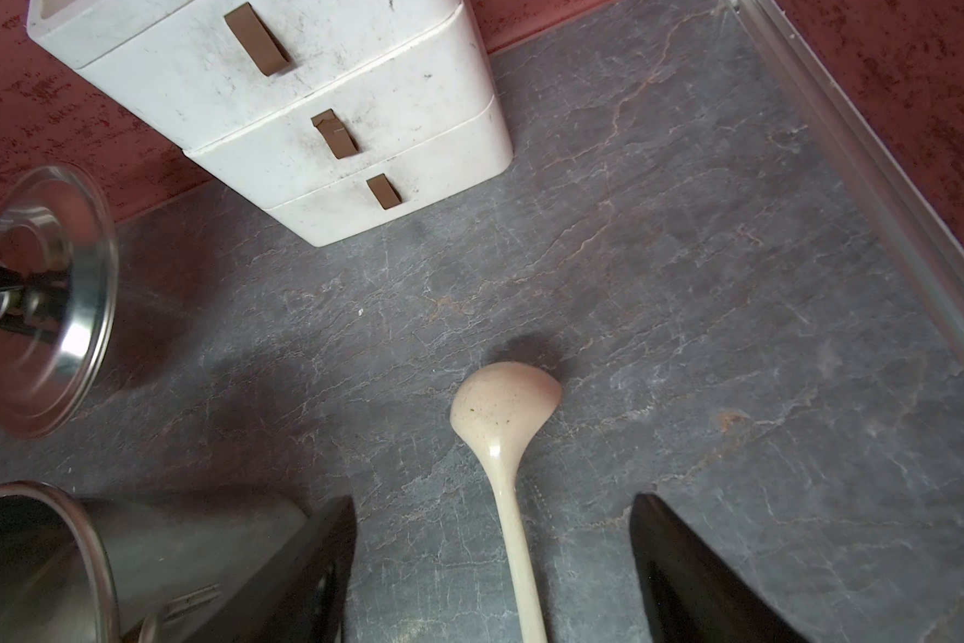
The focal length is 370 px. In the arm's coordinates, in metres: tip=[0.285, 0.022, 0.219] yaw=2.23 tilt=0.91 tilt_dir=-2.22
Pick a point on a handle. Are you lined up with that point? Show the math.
Handle: at (528, 603)
Spot straight below the gripper: (576, 492)
Gap right in the picture ≈ -0.035 m
Gap up in the picture ≈ -0.064 m
Picture right, in the arm's axes = (cos(yaw), sin(yaw)) = (cos(2.23), sin(2.23)) = (-0.612, 0.790)
Picture up, in the arm's axes = (-sin(yaw), cos(yaw)) = (-0.790, -0.612)
Move = gap right * picture right + gap up * picture up = -0.035 * (-0.612, 0.790) + (-0.064) * (-0.790, -0.612) = (0.072, 0.012) m
New position = tip + move = (0.285, 0.022) + (0.072, 0.012) = (0.357, 0.034) m
Distance to move = sqrt(0.072^2 + 0.012^2) = 0.073 m
Lined up (within 0.02 m)? 0.073 >= 0.02, so no
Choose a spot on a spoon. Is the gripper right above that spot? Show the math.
Spoon: at (506, 401)
Spot straight below the gripper: (576, 492)
Gap right in the picture ≈ -0.037 m
Gap up in the picture ≈ 0.055 m
Picture right, in the arm's axes = (cos(yaw), sin(yaw)) = (cos(2.23), sin(2.23)) = (-0.612, 0.790)
Picture up, in the arm's axes = (-sin(yaw), cos(yaw)) = (-0.790, -0.612)
Move = gap right * picture right + gap up * picture up = -0.037 * (-0.612, 0.790) + 0.055 * (-0.790, -0.612) = (-0.021, -0.063) m
New position = tip + move = (0.285, 0.022) + (-0.021, -0.063) = (0.264, -0.041) m
Distance to move = sqrt((-0.021)^2 + (-0.063)^2) = 0.066 m
Lined up (within 0.02 m)? 0.066 >= 0.02, so no
